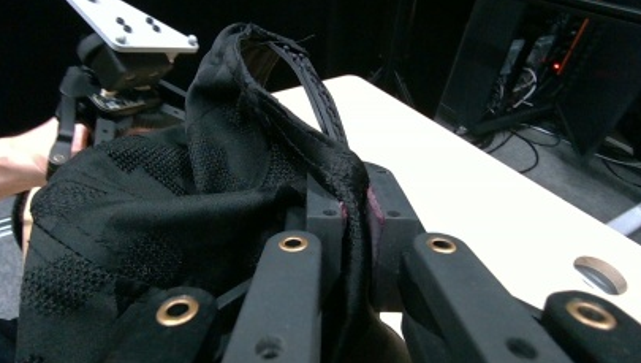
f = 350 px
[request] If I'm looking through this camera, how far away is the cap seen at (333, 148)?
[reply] Looks like 9.6 centimeters.
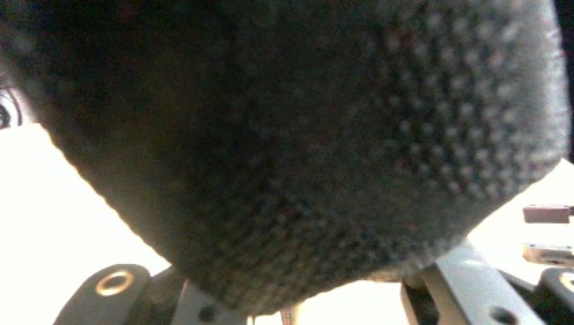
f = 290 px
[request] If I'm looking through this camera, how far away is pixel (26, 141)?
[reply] Looks like 34.0 centimeters.
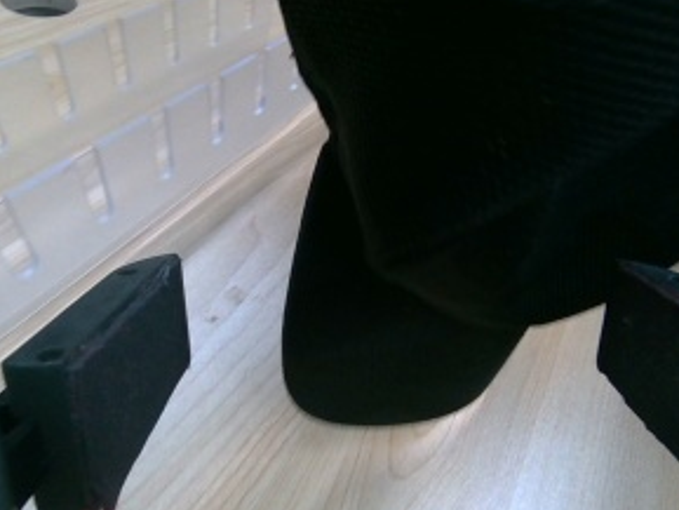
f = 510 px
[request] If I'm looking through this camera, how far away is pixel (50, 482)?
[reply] Looks like 6.7 centimeters.
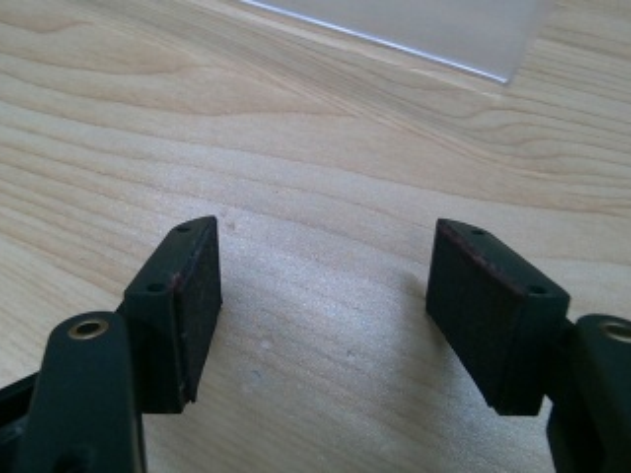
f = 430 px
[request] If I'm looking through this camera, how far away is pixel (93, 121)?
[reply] Looks like 13.5 centimeters.
